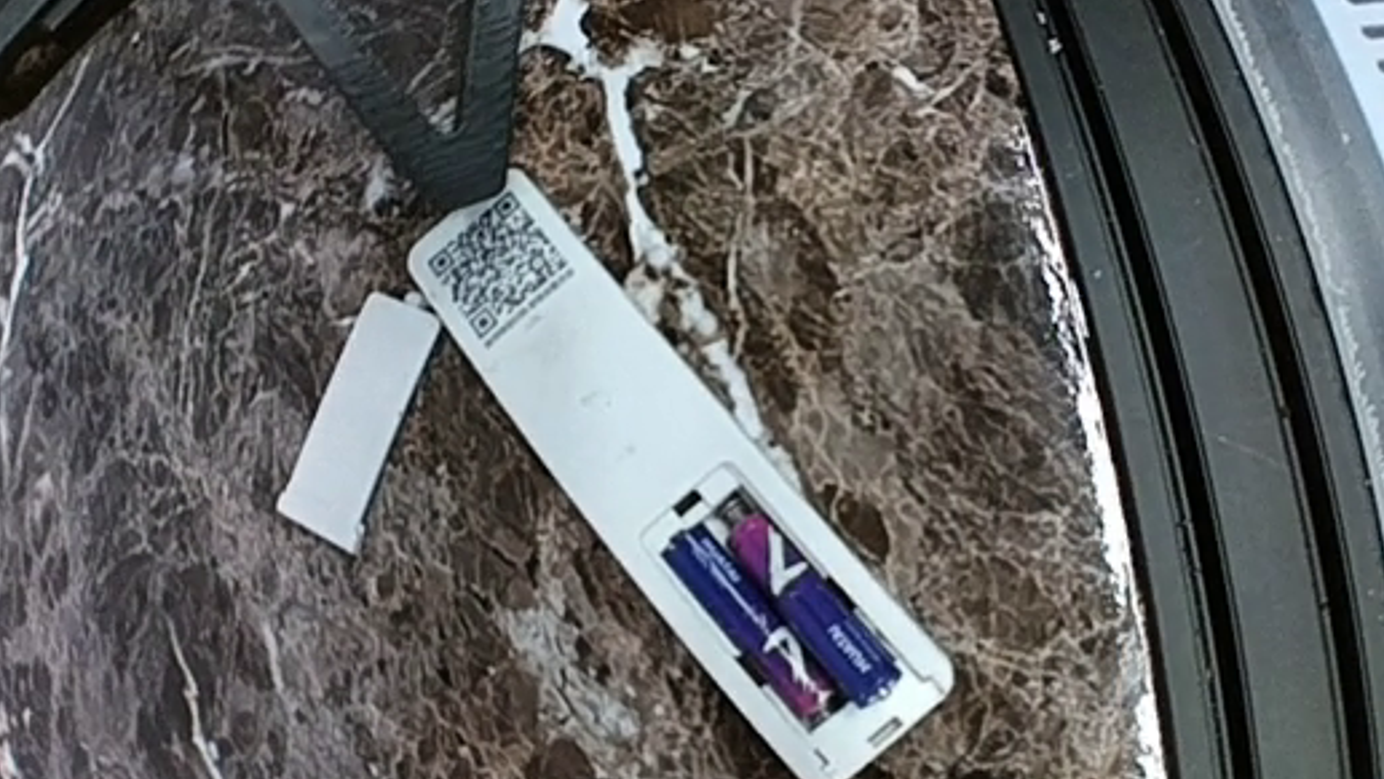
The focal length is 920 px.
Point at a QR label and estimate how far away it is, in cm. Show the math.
Pixel: (501, 266)
Opposite edges: (454, 304), (542, 233)
Size in the image = sqrt((542 - 454)^2 + (304 - 233)^2) = 113 px
Real size: about 2.5 cm
Distance = focal length * real size / size in the image = 920 * 2.5 / 113 = 20.4 cm
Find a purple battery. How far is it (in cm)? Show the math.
Pixel: (702, 566)
Opposite edges: (679, 535), (821, 713)
Size in the image = sqrt((821 - 679)^2 + (713 - 535)^2) = 228 px
Real size: about 4.3 cm
Distance = focal length * real size / size in the image = 920 * 4.3 / 228 = 17.4 cm
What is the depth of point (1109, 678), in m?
0.172
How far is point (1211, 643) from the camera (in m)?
0.171
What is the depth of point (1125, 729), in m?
0.169
